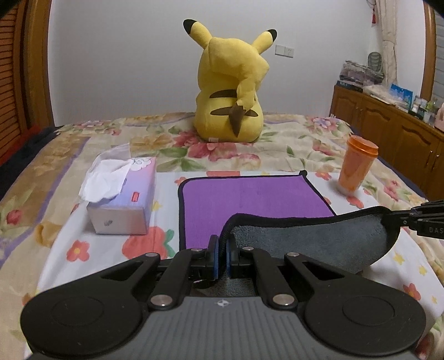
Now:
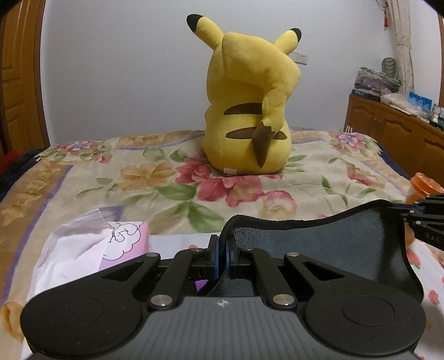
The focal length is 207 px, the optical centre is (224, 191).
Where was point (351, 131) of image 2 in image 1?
[335, 118]
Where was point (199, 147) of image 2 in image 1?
[191, 124]
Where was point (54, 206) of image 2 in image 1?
[78, 162]
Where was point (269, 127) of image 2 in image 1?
[241, 106]
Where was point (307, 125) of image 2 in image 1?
[292, 112]
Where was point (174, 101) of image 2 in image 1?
[171, 89]
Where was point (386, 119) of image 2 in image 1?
[367, 108]
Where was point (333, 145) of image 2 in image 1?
[306, 126]
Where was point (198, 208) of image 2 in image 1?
[188, 161]
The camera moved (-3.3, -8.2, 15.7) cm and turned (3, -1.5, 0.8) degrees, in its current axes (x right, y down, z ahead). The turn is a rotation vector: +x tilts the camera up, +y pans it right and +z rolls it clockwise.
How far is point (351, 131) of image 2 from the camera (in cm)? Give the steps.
In image 1: (335, 118)
Lens distortion: too large to triangulate
Depth ≈ 154.0 cm
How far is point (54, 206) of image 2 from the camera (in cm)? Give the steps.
In image 1: (78, 162)
Lens distortion: too large to triangulate
Depth ≈ 32.6 cm
